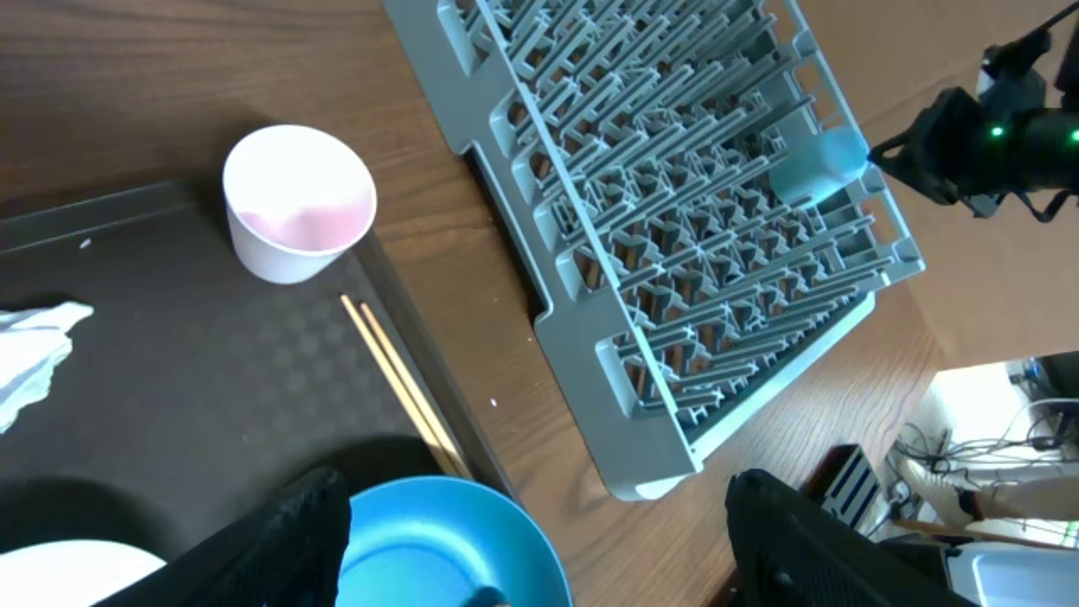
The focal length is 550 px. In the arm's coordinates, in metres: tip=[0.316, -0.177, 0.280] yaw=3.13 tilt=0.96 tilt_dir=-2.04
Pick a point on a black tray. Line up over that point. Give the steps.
Black tray: at (223, 393)
Going straight down, the gripper lands at: (282, 506)
Error right in the picture ≈ -0.043 m
Error up in the picture ≈ 0.063 m
Picture right, in the arm's axes = (cos(yaw), sin(yaw)) = (cos(3.13), sin(3.13)) = (-1.000, 0.012)
Picture up, in the arm's axes = (-sin(yaw), cos(yaw)) = (-0.012, -1.000)
Move = error right × picture right + error up × picture up = -0.043 × (-1.000, 0.012) + 0.063 × (-0.012, -1.000) = (0.042, -0.064) m
Target = tip + move = (0.316, -0.177) + (0.042, -0.064) = (0.358, -0.241) m
Distance to move = √(0.042² + (-0.064)²) = 0.077 m
Lined up already (within 0.02 m)? 0.077 ≥ 0.02, so no
